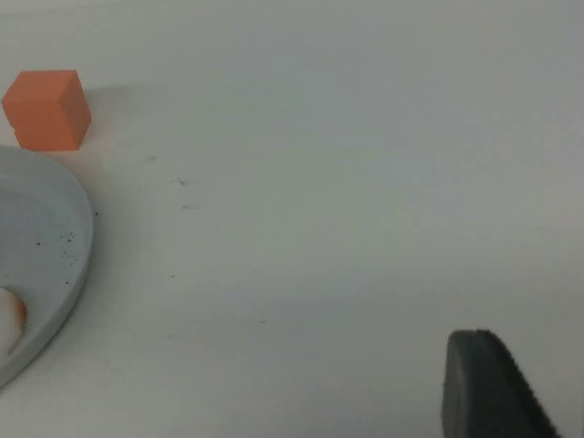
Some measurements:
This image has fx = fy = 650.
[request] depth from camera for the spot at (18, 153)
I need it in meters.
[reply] That's 0.368 m.
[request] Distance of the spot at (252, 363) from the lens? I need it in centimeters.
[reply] The depth is 27.3 cm.
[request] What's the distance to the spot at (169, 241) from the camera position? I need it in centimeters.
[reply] I'd say 32.9 cm.
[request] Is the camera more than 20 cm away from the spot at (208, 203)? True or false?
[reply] True.
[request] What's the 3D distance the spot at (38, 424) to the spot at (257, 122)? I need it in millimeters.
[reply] About 214 mm apart.
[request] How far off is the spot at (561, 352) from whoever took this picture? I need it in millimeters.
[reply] Approximately 267 mm.
